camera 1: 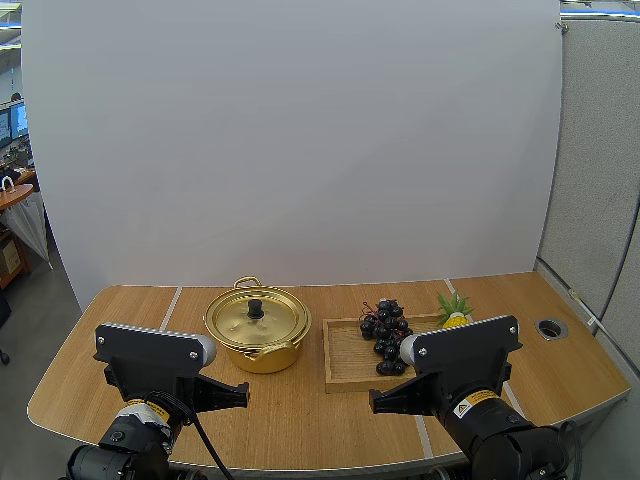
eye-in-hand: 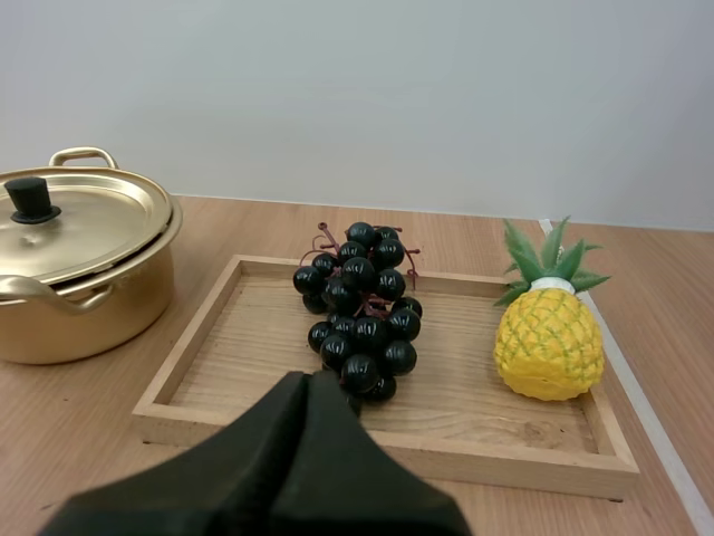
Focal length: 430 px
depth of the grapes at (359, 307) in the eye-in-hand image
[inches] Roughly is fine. 11 inches
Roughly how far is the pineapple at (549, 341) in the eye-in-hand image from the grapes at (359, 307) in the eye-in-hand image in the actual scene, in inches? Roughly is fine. 5 inches
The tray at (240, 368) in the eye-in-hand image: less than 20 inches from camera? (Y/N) Y
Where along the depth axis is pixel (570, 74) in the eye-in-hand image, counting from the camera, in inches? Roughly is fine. 15 inches
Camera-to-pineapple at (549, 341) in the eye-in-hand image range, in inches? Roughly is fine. 9 inches
